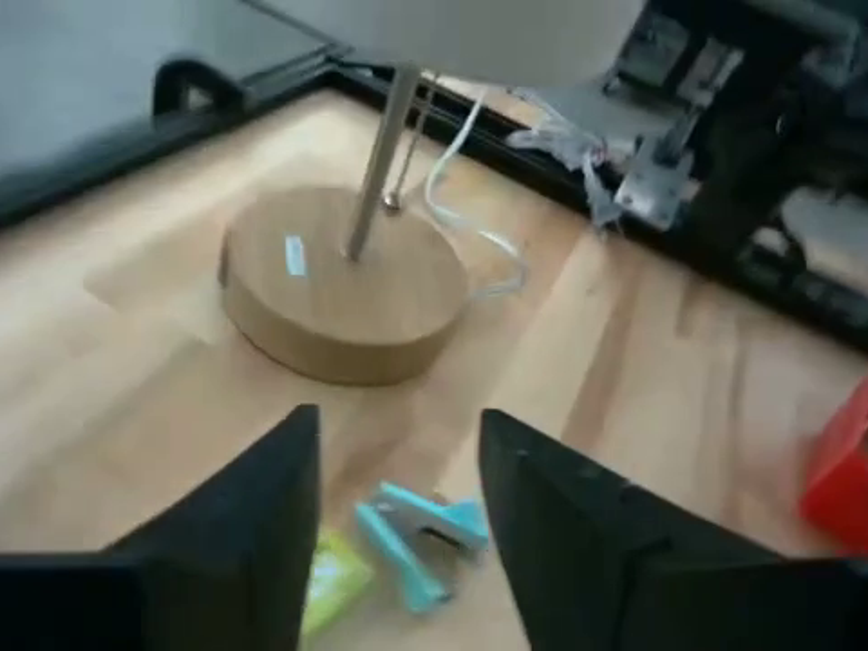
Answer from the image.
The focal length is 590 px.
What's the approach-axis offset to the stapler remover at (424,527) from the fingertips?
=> 14.1 centimeters.
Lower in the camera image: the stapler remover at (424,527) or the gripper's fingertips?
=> The stapler remover at (424,527).
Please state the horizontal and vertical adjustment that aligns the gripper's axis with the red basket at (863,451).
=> 26.6 centimeters right, 11.1 centimeters down.
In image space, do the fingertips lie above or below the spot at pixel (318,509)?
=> Above.
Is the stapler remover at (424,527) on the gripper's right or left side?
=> Right.
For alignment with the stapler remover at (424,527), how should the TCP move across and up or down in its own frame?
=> 2.6 centimeters right, 13.3 centimeters down.
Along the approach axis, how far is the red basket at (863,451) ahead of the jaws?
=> 17.6 centimeters.
